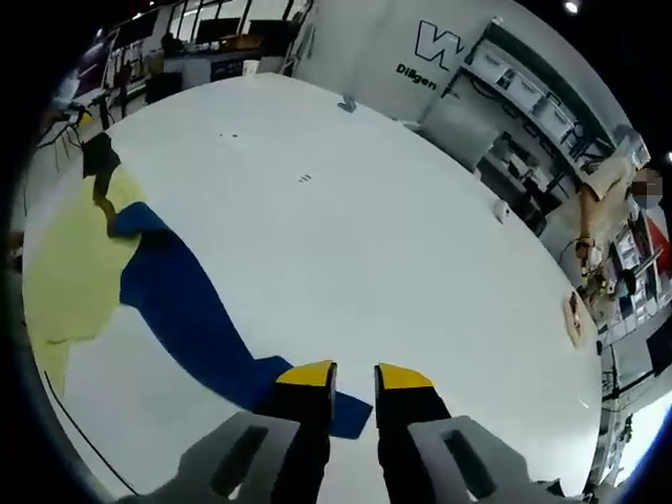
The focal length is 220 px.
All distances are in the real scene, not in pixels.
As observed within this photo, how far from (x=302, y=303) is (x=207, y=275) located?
0.389 ft

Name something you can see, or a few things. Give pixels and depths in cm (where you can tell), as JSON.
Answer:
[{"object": "yellow template", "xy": [65, 275]}, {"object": "blue garment", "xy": [184, 310], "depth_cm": 18.6}]

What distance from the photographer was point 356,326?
0.255 m

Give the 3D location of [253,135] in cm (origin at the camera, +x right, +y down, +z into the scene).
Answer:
(-20.3, -27.1, 38.6)

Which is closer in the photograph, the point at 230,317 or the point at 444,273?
the point at 230,317

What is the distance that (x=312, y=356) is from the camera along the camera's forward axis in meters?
0.219

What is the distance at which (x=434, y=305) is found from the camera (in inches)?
12.25

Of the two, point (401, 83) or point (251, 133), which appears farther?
point (401, 83)

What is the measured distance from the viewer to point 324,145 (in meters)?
0.444

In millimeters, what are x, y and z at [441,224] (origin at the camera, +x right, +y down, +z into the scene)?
(194, -80, 431)

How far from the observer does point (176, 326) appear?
17.4cm

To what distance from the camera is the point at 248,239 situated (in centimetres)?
26.5

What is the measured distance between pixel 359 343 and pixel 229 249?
0.196 metres

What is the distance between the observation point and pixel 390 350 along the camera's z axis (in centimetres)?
25.2

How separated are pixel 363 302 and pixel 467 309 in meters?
0.193

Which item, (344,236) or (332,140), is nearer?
(344,236)

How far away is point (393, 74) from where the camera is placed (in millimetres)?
1706

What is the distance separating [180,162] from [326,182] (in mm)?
286
